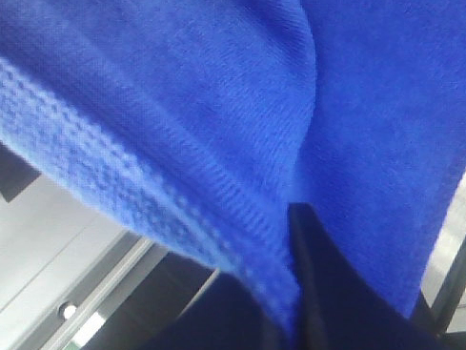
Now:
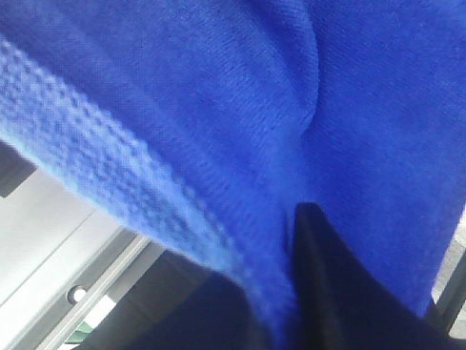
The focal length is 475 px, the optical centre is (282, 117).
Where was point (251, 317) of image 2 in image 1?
on the gripper
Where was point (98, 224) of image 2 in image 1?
[92, 237]
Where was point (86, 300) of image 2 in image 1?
[76, 317]
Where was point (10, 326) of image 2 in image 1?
[0, 341]
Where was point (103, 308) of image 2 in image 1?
[92, 326]
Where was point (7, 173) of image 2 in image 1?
[12, 177]
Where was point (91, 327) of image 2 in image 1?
[77, 347]
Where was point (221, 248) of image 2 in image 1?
moved
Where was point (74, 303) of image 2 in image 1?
[64, 320]
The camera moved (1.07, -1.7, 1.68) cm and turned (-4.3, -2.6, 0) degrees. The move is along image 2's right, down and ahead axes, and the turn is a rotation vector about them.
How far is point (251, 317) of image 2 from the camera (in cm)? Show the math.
Match in image 1: it moves with the camera, so can't triangulate
Depth by eye ~ 7.1 cm
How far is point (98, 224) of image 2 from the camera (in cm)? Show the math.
Match in image 1: (92, 237)
Lens distortion: small
Without the rotation = (92, 237) rotated by (4.3, 2.6, 0) degrees = (119, 198)
Shift in y = 198 - 224 = -26 px
Pixels from centre = 198 - 117 = 81 px
Depth = (focal length * move down - pixels from centre * move ahead) / shift = (475 * (-1.7) - 81 * 1.68) / (-26) = (-807.5 - 136.08) / (-26) = -943.58 / (-26) = 36.3 cm
